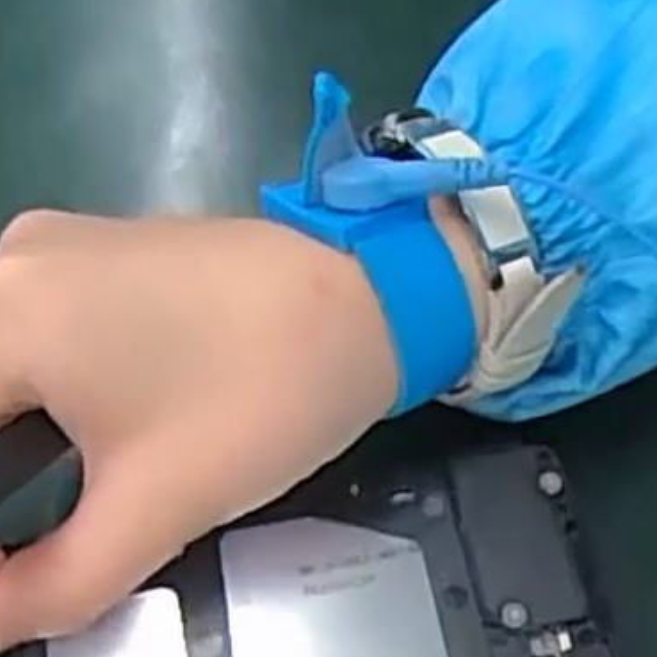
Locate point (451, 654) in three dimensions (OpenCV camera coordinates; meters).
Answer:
(0.024, 0.065, 0.255)

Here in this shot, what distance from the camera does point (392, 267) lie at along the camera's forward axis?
248 mm

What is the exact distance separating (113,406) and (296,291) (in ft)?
0.138

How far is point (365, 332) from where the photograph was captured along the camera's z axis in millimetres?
247

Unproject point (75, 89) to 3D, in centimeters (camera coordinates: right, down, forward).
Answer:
(-11.7, -11.0, 55.6)

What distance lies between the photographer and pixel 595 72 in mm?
267

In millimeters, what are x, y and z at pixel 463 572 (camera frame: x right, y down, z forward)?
(28, 50, 262)

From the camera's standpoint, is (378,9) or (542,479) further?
(378,9)

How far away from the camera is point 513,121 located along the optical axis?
27.6cm

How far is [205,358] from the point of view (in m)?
0.242

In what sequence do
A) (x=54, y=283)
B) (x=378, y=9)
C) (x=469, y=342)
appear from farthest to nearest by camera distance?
(x=378, y=9) → (x=469, y=342) → (x=54, y=283)

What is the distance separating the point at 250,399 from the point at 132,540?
36 mm

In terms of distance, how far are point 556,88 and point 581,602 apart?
110 mm

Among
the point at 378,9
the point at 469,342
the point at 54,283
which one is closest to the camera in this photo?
the point at 54,283

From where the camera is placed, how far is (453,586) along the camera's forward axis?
261 mm

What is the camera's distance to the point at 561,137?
0.260 m

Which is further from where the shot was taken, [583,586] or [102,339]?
[583,586]

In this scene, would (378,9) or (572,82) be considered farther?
(378,9)

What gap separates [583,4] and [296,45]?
0.485 ft

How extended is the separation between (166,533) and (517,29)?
144 millimetres

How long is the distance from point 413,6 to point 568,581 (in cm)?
21.8

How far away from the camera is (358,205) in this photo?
0.243 meters

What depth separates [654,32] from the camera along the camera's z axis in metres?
0.265
